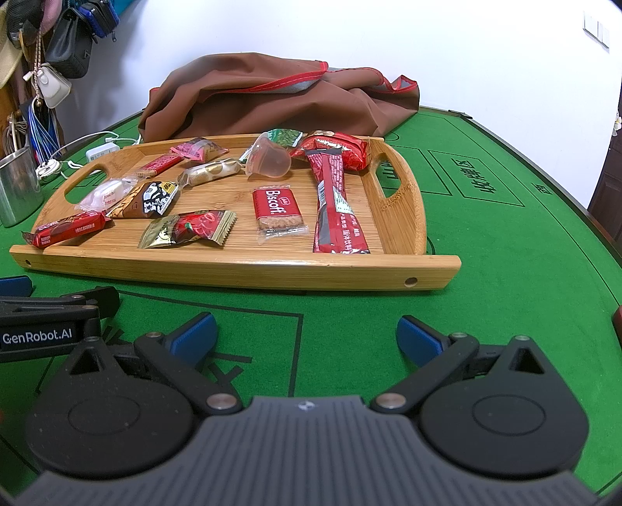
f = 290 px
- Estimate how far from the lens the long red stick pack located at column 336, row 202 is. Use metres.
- 0.213 metres
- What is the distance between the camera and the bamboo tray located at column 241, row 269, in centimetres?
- 16.5 centimetres
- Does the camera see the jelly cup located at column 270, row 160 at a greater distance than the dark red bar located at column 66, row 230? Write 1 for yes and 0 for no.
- 1
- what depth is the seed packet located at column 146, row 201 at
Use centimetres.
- 22.7 centimetres
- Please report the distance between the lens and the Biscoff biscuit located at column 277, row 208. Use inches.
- 8.9 inches
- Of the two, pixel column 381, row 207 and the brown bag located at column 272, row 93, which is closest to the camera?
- pixel column 381, row 207
